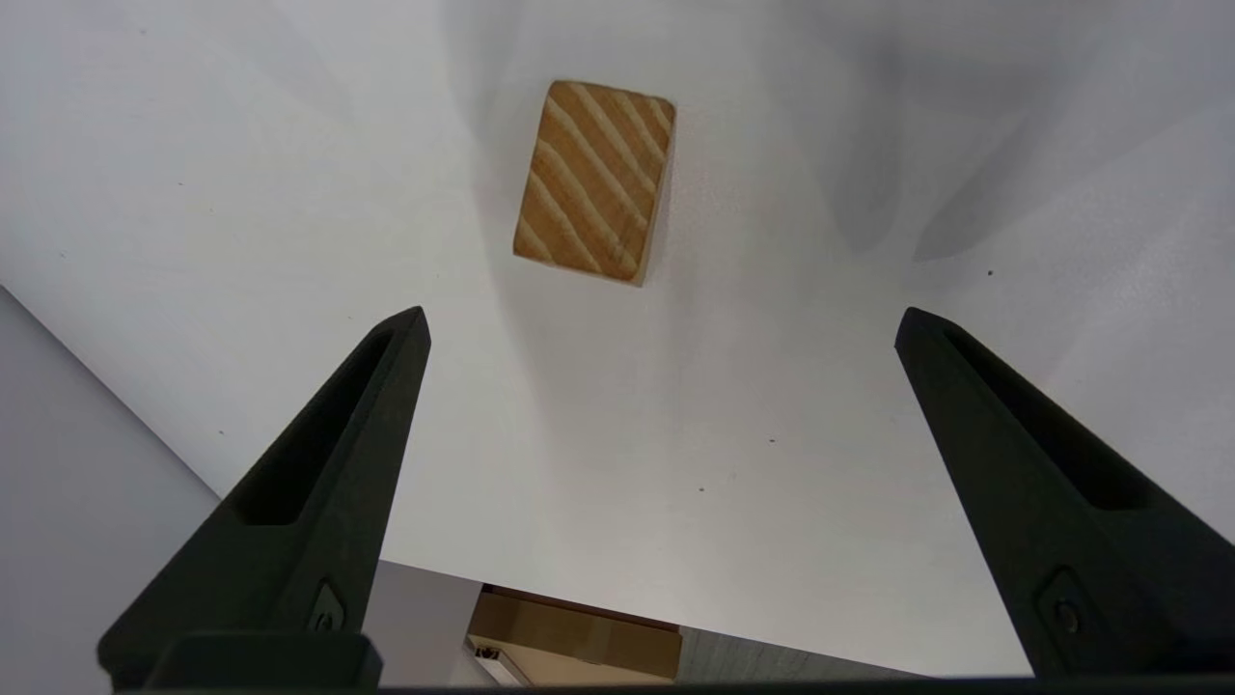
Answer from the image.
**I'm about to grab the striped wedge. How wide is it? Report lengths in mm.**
26 mm

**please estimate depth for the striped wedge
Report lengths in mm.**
120 mm

